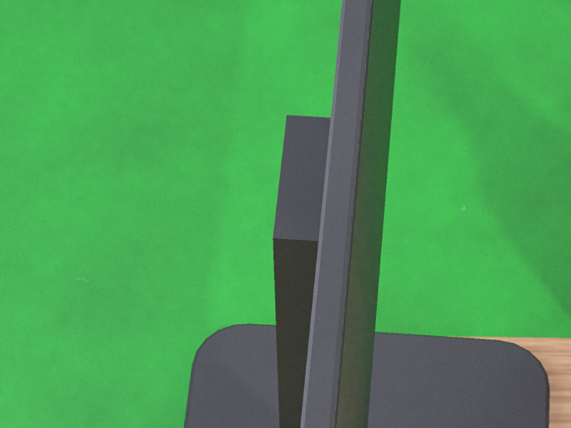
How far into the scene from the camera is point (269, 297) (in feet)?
3.722

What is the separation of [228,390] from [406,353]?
8.7cm

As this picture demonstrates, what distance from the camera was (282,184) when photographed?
825 mm

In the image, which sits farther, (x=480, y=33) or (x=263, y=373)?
(x=480, y=33)

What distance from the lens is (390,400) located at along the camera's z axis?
108.6 cm

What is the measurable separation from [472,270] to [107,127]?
0.206 m

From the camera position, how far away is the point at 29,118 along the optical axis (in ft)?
3.942

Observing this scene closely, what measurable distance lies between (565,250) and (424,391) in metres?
0.115

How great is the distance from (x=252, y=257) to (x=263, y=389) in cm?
8.5

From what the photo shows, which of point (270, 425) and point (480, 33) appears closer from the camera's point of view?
point (270, 425)

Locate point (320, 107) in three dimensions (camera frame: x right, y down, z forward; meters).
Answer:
(0.018, -0.056, 1.203)

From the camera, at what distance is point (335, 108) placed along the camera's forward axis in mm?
623

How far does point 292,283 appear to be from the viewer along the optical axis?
834 millimetres

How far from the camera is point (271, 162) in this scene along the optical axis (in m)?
1.183

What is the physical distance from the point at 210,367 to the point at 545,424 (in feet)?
0.525

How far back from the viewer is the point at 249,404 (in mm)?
1086

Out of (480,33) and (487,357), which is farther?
(480,33)

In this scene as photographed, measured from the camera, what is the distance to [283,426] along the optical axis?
918 mm

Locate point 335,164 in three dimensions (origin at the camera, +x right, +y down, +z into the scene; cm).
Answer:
(1.3, -1.3, 61.2)

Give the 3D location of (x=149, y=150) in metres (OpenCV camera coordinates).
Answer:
(-0.070, -0.032, 1.188)

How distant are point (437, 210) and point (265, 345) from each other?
0.403 feet
